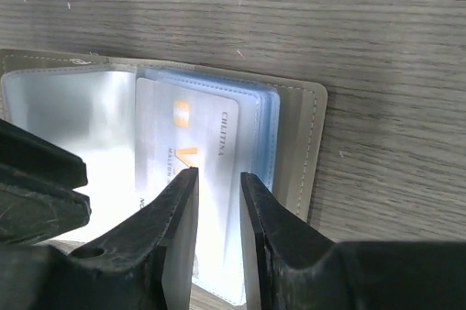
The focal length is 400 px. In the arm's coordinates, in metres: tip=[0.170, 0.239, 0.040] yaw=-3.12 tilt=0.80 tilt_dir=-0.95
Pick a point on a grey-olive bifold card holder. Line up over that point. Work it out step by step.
Grey-olive bifold card holder: at (151, 116)
Going straight down, the gripper lands at: (227, 174)
Offset right in the picture ≈ -0.037 m
Offset up in the picture ≈ 0.019 m
Picture right, in the arm's axes = (cos(yaw), sin(yaw)) = (cos(-3.12), sin(-3.12)) = (-1.000, -0.022)
Picture up, in the arm's axes = (-sin(yaw), cos(yaw)) = (0.022, -1.000)
Move = offset right × picture right + offset up × picture up = -0.037 × (-1.000, -0.022) + 0.019 × (0.022, -1.000) = (0.037, -0.018) m
New position = tip + move = (0.170, 0.239) + (0.037, -0.018) = (0.207, 0.221) m
Length of the move = √(0.037² + (-0.018)²) = 0.041 m
Already lined up (within 0.02 m)? 0.041 ≥ 0.02, so no
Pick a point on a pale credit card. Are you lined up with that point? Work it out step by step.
Pale credit card: at (184, 116)
Going straight down, the gripper lands at: (227, 174)
Offset right in the picture ≈ -0.020 m
Offset up in the picture ≈ 0.020 m
Picture right, in the arm's axes = (cos(yaw), sin(yaw)) = (cos(-3.12), sin(-3.12)) = (-1.000, -0.022)
Picture up, in the arm's axes = (-sin(yaw), cos(yaw)) = (0.022, -1.000)
Move = offset right × picture right + offset up × picture up = -0.020 × (-1.000, -0.022) + 0.020 × (0.022, -1.000) = (0.020, -0.020) m
New position = tip + move = (0.170, 0.239) + (0.020, -0.020) = (0.190, 0.219) m
Length of the move = √(0.020² + (-0.020)²) = 0.028 m
Lined up (within 0.02 m)? 0.028 ≥ 0.02, so no
